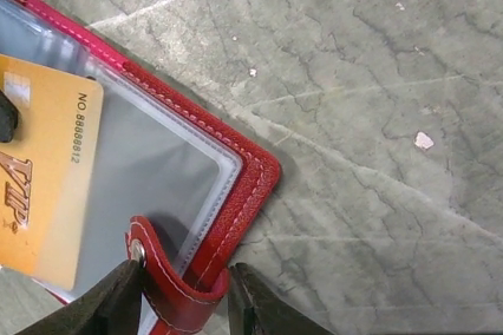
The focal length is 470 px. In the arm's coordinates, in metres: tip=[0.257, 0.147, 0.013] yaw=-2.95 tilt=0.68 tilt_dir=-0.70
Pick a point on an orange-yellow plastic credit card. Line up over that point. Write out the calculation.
Orange-yellow plastic credit card: pixel (19, 192)
Where the gripper would land: (192, 266)
Gap right in the picture ≈ -0.067 m
Gap up in the picture ≈ 0.017 m
Picture right, in the arm's axes = (cos(yaw), sin(yaw)) = (cos(-2.95), sin(-2.95)) = (-0.982, -0.190)
Picture up, in the arm's axes = (-sin(yaw), cos(yaw)) = (0.190, -0.982)
Move = gap right · picture right + gap up · picture up = -0.067 · (-0.982, -0.190) + 0.017 · (0.190, -0.982) = (0.069, -0.004) m
Target = tip + move = (0.257, 0.147) + (0.069, -0.004) = (0.326, 0.143) m
Length of the move = √(0.069² + (-0.004)²) = 0.069 m
Already lined up (within 0.02 m)? 0.069 ≥ 0.02, so no
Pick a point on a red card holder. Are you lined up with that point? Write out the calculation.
Red card holder: pixel (184, 302)
Where the gripper would land: (192, 266)
Gap right in the picture ≈ 0.003 m
Gap up in the picture ≈ -0.008 m
Picture right, in the arm's axes = (cos(yaw), sin(yaw)) = (cos(-2.95), sin(-2.95)) = (-0.982, -0.190)
Picture up, in the arm's axes = (-sin(yaw), cos(yaw)) = (0.190, -0.982)
Move = gap right · picture right + gap up · picture up = 0.003 · (-0.982, -0.190) + (-0.008) · (0.190, -0.982) = (-0.004, 0.007) m
Target = tip + move = (0.257, 0.147) + (-0.004, 0.007) = (0.253, 0.154) m
Length of the move = √((-0.004)² + 0.007²) = 0.008 m
Lined up (within 0.02 m)? 0.008 < 0.02, so yes
